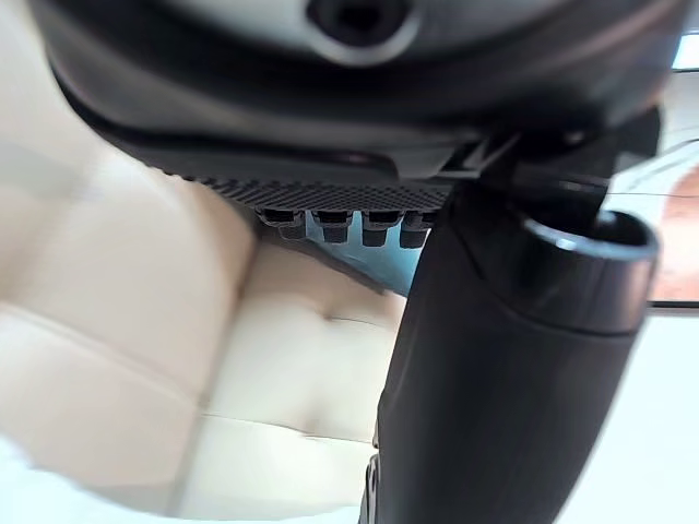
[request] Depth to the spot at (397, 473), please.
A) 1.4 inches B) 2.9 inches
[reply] B
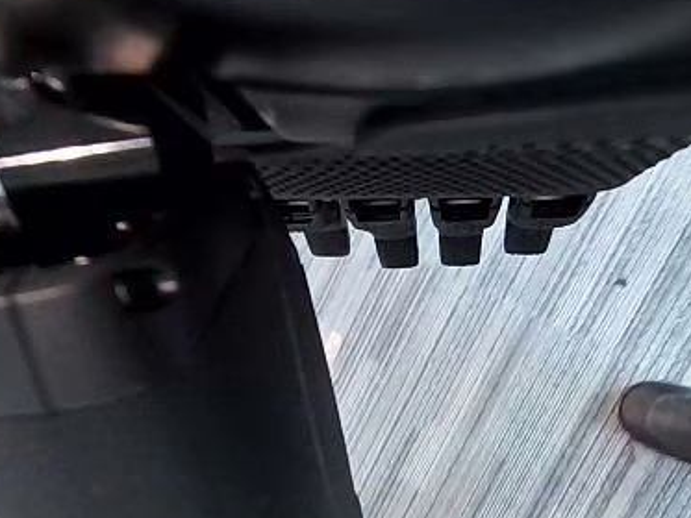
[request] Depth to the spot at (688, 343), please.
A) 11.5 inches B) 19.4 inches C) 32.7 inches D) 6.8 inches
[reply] B
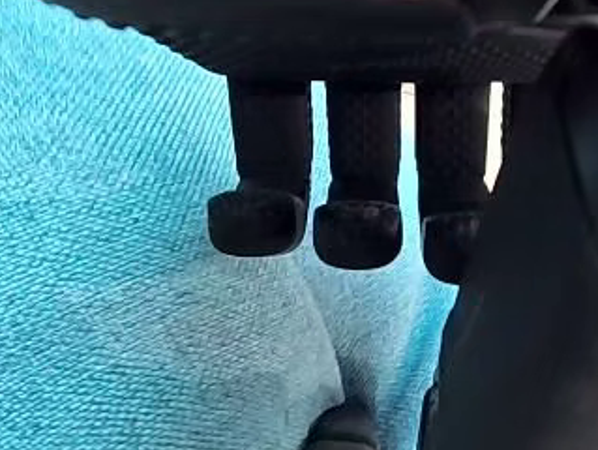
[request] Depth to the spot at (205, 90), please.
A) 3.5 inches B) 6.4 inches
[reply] B
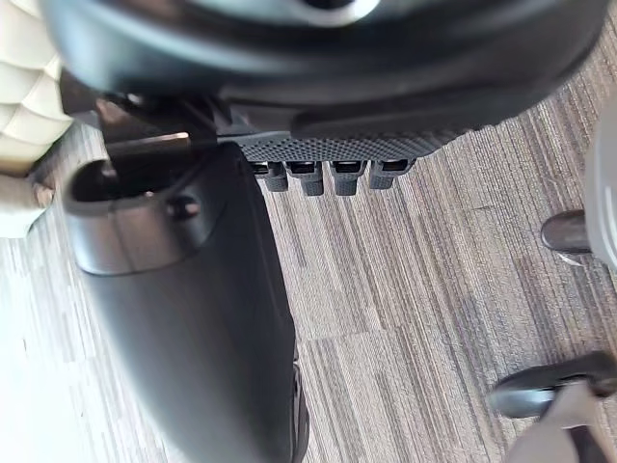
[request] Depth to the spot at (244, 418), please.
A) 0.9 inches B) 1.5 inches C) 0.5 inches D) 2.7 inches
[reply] D
